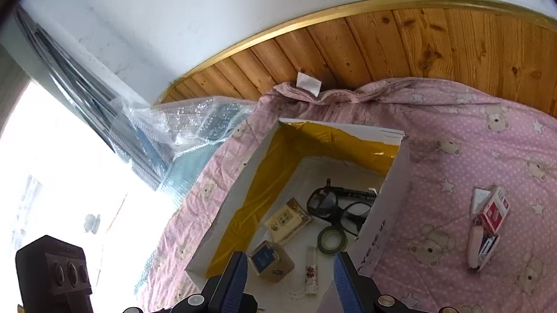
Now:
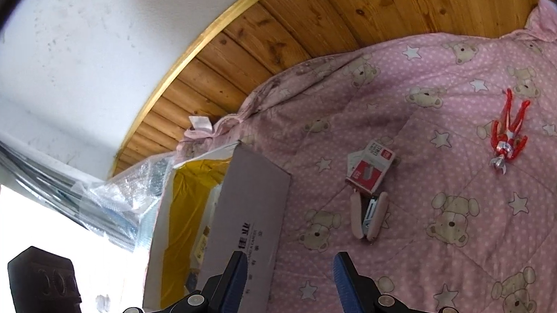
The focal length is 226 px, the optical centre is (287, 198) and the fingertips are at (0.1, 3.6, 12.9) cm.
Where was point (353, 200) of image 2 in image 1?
[477, 232]
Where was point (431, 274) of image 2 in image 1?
[508, 312]
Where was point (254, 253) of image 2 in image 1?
[375, 252]
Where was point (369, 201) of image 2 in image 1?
[487, 239]
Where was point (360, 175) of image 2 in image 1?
[492, 214]
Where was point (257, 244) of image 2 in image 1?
[380, 243]
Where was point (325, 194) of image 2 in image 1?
[445, 215]
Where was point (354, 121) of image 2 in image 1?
[481, 160]
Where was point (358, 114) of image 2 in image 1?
[486, 155]
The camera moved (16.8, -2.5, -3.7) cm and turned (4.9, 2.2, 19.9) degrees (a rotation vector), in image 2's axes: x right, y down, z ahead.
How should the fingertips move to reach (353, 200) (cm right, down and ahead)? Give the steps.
In image 1: (477, 232)
Lens distortion: too large to triangulate
Depth by eye ≈ 26.4 cm
Right of the camera ≈ 7.9 cm
Down from the camera ≈ 0.2 cm
From the fingertips = (right, down, depth) − fingertips = (7.9, 0.2, 26.4) − (0.1, 3.6, 12.9) = (7.8, -3.4, 13.5) cm
Between the fingers? no
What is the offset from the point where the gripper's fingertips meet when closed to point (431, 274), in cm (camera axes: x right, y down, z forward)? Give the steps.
In image 1: (508, 312)
Lens distortion: too large to triangulate
Depth by eye ≈ 19.3 cm
Right of the camera ≈ 15.2 cm
Down from the camera ≈ 8.1 cm
From the fingertips = (right, down, depth) − fingertips = (15.2, 8.1, 19.3) − (0.1, 3.6, 12.9) = (15.1, 4.5, 6.4) cm
Between the fingers? no
